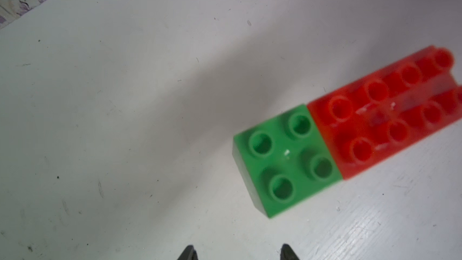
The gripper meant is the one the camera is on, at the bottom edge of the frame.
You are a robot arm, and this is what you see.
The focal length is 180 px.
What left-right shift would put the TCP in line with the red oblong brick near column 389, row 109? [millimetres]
60 millimetres right

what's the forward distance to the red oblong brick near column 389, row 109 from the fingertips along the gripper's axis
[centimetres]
1.0 centimetres

